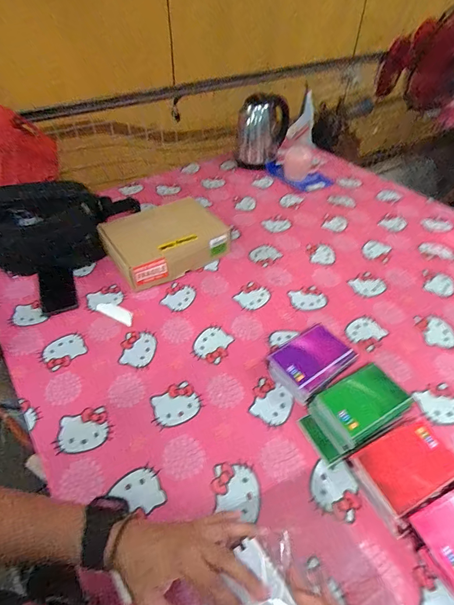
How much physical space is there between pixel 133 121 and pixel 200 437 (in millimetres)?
1081

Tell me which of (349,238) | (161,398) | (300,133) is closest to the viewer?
(161,398)

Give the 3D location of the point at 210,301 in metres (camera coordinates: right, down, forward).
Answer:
(-0.038, -0.001, 0.762)

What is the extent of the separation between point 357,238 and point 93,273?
27.54 inches

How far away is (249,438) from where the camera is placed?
550mm

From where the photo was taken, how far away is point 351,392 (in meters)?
0.549

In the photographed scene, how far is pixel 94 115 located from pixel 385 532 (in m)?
1.225

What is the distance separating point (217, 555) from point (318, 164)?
1212mm

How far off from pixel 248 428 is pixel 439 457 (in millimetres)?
278

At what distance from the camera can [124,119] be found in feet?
3.758

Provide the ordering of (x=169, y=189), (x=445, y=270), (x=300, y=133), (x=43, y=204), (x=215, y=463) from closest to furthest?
(x=215, y=463) < (x=43, y=204) < (x=445, y=270) < (x=169, y=189) < (x=300, y=133)

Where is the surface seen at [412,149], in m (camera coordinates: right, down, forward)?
(1.109, -0.918, 2.045)

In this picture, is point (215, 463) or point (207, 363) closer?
point (215, 463)

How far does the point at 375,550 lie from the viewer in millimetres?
447

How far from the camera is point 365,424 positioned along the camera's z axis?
0.520 m

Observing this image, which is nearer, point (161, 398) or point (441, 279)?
point (161, 398)

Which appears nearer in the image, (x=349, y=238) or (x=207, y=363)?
(x=207, y=363)

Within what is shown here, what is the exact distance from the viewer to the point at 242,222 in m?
1.000

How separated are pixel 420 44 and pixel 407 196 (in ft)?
2.417

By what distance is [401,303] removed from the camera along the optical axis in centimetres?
75.9

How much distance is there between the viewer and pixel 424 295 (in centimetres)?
78.1

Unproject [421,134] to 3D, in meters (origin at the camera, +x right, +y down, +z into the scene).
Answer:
(1.125, -0.970, 1.977)

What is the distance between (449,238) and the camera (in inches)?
36.82
